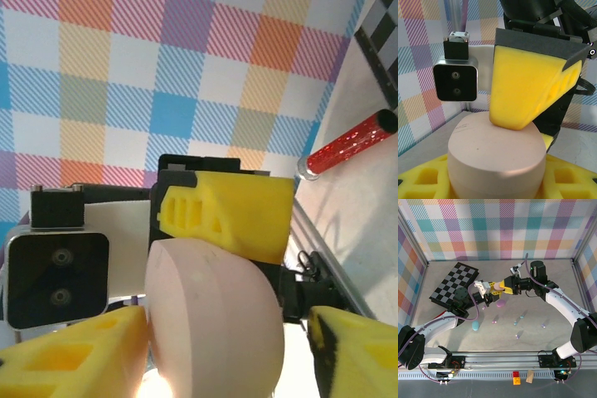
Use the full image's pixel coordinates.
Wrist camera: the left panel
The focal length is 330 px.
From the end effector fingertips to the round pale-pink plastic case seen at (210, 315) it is 1.0 in.
